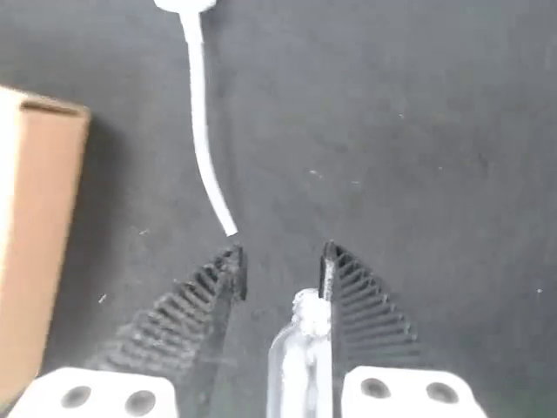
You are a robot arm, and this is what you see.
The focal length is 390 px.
1. Camera distance of the surface at [416, 144] (m)? Reply in plain English.
Roughly 0.19 m.
2. How far off is the surface at [157, 134] from whoever took this picture (m)? Reply in plain English.
Estimated at 0.20 m.
3. Depth of the surface at [406, 166] from the viewer (m)? Reply in plain English.
I'd estimate 0.19 m.
4. If I drew a straight line from the surface at [416, 144] to the surface at [144, 277], how long would it be (m)? Reply in plain English.
About 0.16 m.
5. Quick check: how far is the surface at [461, 201] from the surface at [49, 30] (m)? Reply in plain English.
~0.22 m
